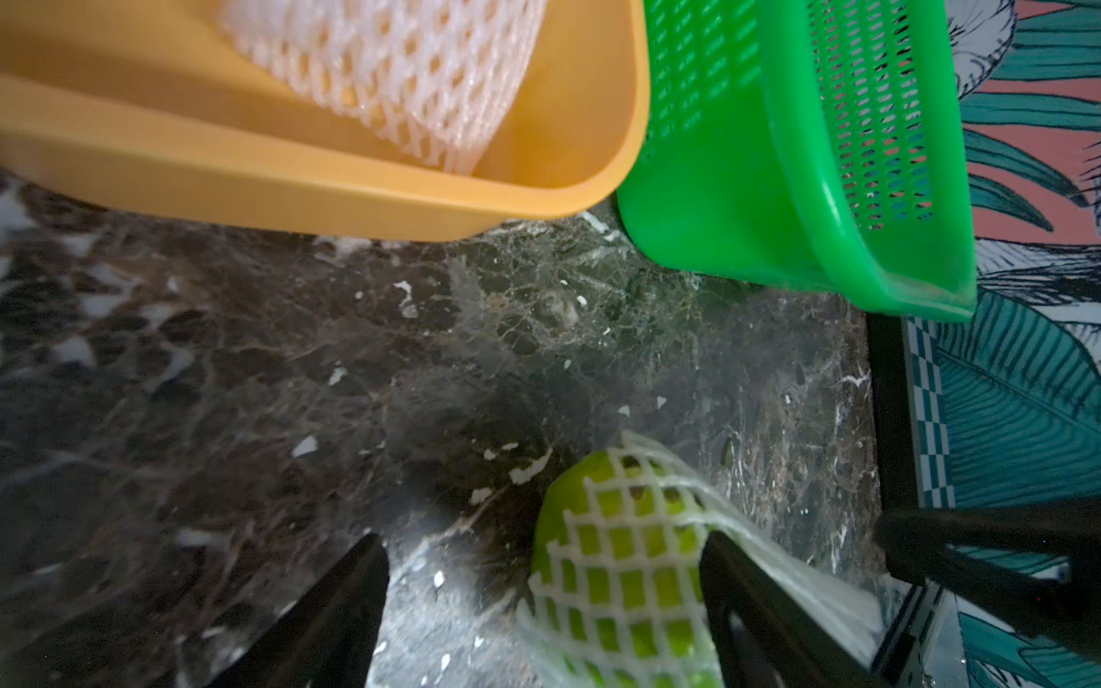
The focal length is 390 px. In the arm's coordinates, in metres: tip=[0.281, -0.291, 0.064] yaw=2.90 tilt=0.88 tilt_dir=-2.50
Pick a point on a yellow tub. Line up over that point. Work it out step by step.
Yellow tub: pixel (147, 122)
Where the gripper would land: (455, 510)
Offset right in the picture ~ -0.075 m
Offset up in the picture ~ 0.067 m
Picture right, in the arm's axes = (cos(yaw), sin(yaw)) = (cos(2.90), sin(2.90)) = (-0.971, 0.239)
Picture up, in the arm's axes = (-sin(yaw), cos(yaw)) = (-0.239, -0.971)
Move = offset right * picture right + offset up * picture up = -0.075 * (-0.971, 0.239) + 0.067 * (-0.239, -0.971) = (0.057, -0.083) m
Target = tip + move = (0.281, -0.291) + (0.057, -0.083) = (0.338, -0.374) m
Length of the move = sqrt(0.057**2 + (-0.083)**2) = 0.101 m
Lined up before the move (within 0.02 m)? 0.101 >= 0.02, so no
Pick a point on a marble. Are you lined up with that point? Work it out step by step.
Marble: pixel (261, 395)
Where the gripper would land: (455, 510)
Offset right in the picture ~ -0.058 m
Offset up in the picture ~ 0.036 m
Picture right, in the arm's axes = (cos(yaw), sin(yaw)) = (cos(2.90), sin(2.90)) = (-0.971, 0.239)
Picture up, in the arm's axes = (-sin(yaw), cos(yaw)) = (-0.239, -0.971)
Move = offset right * picture right + offset up * picture up = -0.058 * (-0.971, 0.239) + 0.036 * (-0.239, -0.971) = (0.048, -0.049) m
Target = tip + move = (0.281, -0.291) + (0.048, -0.049) = (0.329, -0.340) m
Length of the move = sqrt(0.048**2 + (-0.049)**2) = 0.069 m
Lined up (within 0.02 m)? 0.069 >= 0.02, so no
